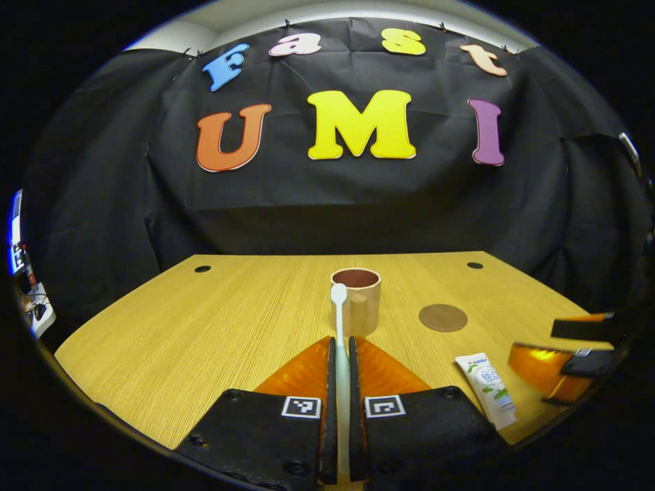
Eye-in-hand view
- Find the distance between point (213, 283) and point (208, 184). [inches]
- ~16 in
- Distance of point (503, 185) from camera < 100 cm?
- yes
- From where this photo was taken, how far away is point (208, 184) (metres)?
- ~0.65 m
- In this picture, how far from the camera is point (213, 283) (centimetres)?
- ~49 cm
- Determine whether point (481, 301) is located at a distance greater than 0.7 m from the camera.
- no
